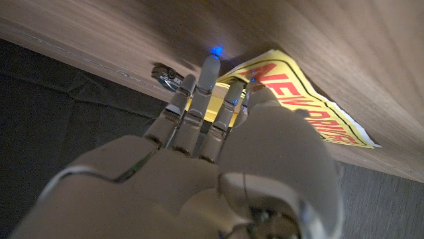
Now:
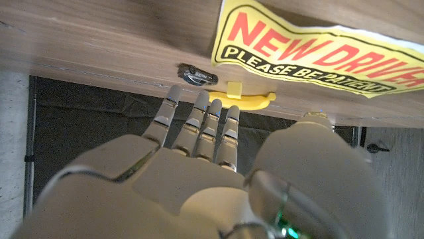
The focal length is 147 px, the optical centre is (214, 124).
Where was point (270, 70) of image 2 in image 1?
hidden
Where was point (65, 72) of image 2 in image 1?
out of view
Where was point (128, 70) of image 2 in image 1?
[83, 47]
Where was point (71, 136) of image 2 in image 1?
out of view
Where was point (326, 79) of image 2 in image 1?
hidden
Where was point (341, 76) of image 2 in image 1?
hidden
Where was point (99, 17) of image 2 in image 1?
out of view
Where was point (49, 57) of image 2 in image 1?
out of view
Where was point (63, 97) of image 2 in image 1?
out of view
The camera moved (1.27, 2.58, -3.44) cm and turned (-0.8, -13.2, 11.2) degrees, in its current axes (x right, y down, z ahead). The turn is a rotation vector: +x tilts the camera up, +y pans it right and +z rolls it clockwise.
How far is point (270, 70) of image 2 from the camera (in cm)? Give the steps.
In image 1: hidden, so can't triangulate
Depth by eye: about 21.0 cm
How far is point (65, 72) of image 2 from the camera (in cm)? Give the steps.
In image 1: out of view, so can't triangulate
Depth by eye: about 42.9 cm
